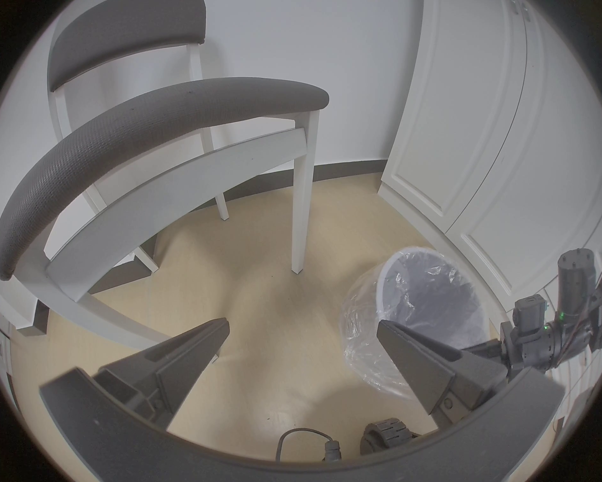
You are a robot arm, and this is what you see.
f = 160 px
[INFO] point-to-point distance the point at (357, 348)–the point at (309, 200) (centimetres): 27
[INFO] the point at (224, 258)/the point at (309, 200) closer to camera: point at (309, 200)
[INFO] depth to the point at (263, 242) (centimetres): 56
[INFO] depth reading for the point at (357, 348) (centimetres): 21
[INFO] the point at (338, 345) to the point at (294, 149) straight line (centimetres): 43
[INFO] the point at (370, 387) distance from the point at (224, 258) (centimetres): 55
